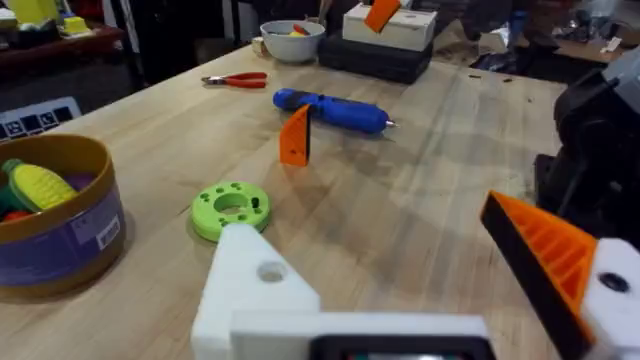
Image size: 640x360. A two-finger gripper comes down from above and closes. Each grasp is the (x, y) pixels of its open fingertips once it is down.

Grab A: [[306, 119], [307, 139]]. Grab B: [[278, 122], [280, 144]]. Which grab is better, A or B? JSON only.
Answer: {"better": "A", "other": "slips"}

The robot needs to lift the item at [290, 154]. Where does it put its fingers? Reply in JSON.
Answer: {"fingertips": [[276, 132], [319, 124]]}

